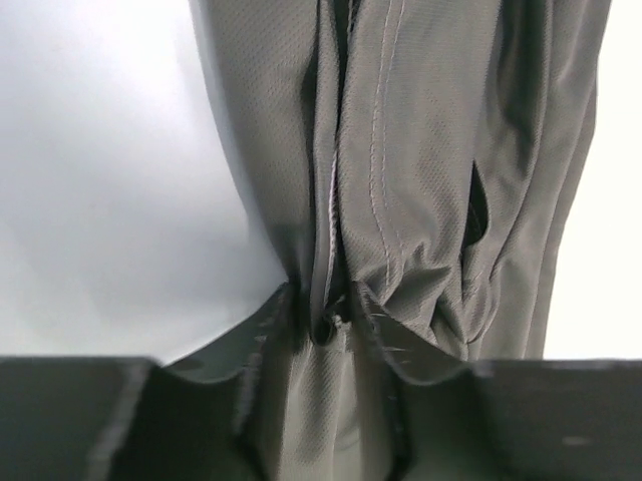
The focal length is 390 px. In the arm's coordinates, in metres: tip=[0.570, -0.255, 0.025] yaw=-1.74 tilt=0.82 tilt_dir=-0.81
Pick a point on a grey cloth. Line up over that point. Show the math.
Grey cloth: pixel (421, 150)
Where the gripper would land: (319, 290)
Error right in the picture ≈ 0.039 m
Error up in the picture ≈ 0.051 m
Picture right, in the arm's axes = (cos(yaw), sin(yaw)) = (cos(-1.74), sin(-1.74)) = (-0.168, -0.986)
Picture up, in the arm's axes = (-sin(yaw), cos(yaw)) = (0.986, -0.168)
Move = error right * picture right + error up * picture up = 0.039 * (-0.168, -0.986) + 0.051 * (0.986, -0.168) = (0.044, -0.047) m
Target = tip + move = (0.570, -0.255) + (0.044, -0.047) = (0.614, -0.302) m
Distance to move = sqrt(0.044^2 + (-0.047)^2) = 0.064 m
Lined up before moving (within 0.02 m)? 0.064 >= 0.02, so no
